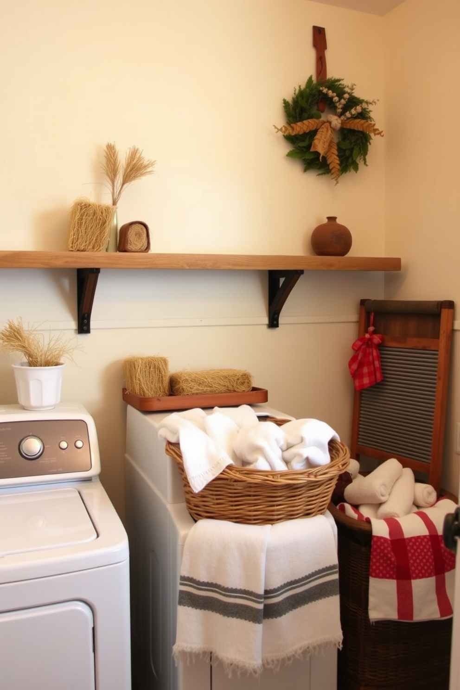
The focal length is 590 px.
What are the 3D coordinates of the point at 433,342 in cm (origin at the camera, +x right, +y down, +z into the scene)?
(76, -1, 222)

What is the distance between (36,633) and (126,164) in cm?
148

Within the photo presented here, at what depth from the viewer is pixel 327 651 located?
1.63 metres

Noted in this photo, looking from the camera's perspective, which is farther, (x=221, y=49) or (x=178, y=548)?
(x=221, y=49)

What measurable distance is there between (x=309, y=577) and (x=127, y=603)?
0.45 meters

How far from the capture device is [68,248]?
6.40 ft

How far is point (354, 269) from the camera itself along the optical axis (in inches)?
90.4

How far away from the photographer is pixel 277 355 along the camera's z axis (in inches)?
96.9

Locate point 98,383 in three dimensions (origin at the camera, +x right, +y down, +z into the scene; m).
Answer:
(-0.48, 0.14, 2.17)

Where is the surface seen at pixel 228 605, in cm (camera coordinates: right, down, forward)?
(0, 61, 140)

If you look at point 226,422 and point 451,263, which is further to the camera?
point 451,263

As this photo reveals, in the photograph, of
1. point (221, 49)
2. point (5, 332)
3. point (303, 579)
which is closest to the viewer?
point (303, 579)

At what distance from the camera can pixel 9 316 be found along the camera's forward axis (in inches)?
79.9

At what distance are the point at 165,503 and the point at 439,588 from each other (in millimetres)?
822

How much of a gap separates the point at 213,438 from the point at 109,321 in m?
0.80

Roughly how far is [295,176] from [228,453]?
1343 millimetres

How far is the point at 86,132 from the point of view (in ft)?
6.87

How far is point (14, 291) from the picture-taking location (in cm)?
203

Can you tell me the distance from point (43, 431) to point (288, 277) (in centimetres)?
108

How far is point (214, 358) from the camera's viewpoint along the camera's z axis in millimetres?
2352

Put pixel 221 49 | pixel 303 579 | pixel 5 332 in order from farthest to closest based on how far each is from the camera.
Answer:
pixel 221 49 → pixel 5 332 → pixel 303 579

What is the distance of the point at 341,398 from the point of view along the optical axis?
2594 millimetres

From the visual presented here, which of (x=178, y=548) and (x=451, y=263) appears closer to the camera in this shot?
(x=178, y=548)
